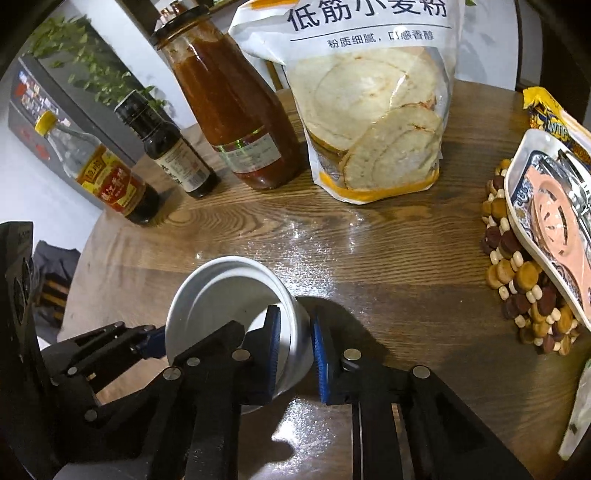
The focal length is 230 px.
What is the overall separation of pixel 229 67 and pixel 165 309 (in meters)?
0.232

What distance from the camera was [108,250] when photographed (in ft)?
1.082

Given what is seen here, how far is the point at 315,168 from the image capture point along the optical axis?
0.182m

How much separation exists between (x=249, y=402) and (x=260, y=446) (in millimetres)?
110

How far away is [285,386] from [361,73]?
0.552 feet

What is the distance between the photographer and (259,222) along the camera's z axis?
0.695 feet

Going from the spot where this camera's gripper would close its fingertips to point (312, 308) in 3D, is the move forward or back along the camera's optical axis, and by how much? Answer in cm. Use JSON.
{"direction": "forward", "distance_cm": 3.1}

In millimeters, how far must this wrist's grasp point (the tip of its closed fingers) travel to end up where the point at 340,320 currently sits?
38

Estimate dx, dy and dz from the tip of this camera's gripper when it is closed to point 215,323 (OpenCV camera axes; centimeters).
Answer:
(-5.4, 1.2, 1.6)

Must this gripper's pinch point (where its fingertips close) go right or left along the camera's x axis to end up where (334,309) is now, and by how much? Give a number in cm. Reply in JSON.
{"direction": "right", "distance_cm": 2.7}

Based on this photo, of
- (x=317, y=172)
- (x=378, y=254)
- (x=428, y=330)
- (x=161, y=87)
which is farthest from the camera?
(x=161, y=87)

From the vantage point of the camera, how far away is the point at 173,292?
0.215m

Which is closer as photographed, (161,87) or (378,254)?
(378,254)

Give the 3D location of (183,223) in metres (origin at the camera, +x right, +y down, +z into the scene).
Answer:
(-0.137, -0.037, 0.258)

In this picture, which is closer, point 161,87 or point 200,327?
point 200,327

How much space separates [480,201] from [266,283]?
18.5 centimetres

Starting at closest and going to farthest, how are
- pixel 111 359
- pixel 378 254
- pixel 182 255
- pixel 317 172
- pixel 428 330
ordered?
pixel 111 359 → pixel 428 330 → pixel 378 254 → pixel 317 172 → pixel 182 255

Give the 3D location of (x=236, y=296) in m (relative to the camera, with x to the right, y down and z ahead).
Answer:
(-0.037, 0.028, 0.143)

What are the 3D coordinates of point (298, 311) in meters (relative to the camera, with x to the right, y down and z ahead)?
(0.002, 0.028, 0.107)

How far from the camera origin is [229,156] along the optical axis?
0.583 feet

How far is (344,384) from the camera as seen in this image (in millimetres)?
68

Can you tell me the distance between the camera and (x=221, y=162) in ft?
0.936

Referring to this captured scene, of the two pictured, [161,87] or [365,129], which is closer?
[365,129]

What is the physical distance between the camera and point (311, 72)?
9.4 centimetres

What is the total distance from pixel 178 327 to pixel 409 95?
192 mm

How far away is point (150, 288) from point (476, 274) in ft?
1.060

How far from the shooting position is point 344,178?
0.506 feet
